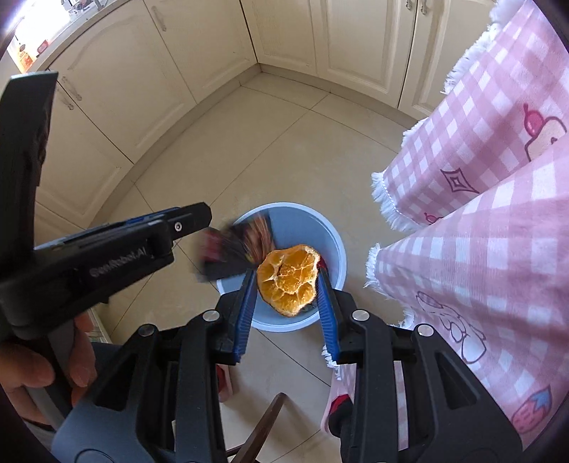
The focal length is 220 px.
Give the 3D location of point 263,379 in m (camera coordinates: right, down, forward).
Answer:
(-0.064, 0.455, 0.504)

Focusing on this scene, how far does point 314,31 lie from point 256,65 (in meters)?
0.499

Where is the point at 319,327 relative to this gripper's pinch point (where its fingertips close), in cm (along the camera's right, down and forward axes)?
(9.1, 25.9, 41.9)

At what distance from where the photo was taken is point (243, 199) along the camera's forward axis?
2.438 feet

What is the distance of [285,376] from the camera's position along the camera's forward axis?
501mm

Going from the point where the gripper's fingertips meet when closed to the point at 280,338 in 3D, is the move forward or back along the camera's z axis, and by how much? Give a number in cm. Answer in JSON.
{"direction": "forward", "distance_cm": 42.1}

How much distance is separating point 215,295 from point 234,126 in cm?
71.3

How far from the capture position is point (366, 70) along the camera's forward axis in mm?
664

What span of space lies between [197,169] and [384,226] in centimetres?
73.9

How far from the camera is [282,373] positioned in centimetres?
50.6

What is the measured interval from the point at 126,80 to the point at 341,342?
1000 millimetres

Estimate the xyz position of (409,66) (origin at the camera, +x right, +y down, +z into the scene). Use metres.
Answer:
(0.419, -0.518, 0.517)

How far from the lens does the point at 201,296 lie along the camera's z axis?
2.065ft

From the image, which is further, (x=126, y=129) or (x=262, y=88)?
(x=262, y=88)

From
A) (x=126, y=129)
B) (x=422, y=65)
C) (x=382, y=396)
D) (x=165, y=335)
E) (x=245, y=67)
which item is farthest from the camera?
(x=245, y=67)

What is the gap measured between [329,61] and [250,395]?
4.072 ft

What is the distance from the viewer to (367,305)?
55.2cm

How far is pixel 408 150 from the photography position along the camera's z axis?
0.182m

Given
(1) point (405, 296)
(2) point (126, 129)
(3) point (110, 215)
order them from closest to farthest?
(1) point (405, 296)
(2) point (126, 129)
(3) point (110, 215)

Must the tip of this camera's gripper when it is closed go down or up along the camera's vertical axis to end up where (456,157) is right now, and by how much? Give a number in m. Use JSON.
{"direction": "up", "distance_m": 0.079}

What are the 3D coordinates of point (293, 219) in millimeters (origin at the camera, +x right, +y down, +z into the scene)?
(16, -1, 453)

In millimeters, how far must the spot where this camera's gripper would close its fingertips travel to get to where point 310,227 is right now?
327

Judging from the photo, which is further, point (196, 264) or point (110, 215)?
point (110, 215)

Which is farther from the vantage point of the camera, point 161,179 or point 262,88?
point 262,88

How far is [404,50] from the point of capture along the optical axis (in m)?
0.480

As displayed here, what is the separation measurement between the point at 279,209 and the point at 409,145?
286 millimetres

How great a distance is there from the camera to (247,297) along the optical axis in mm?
96
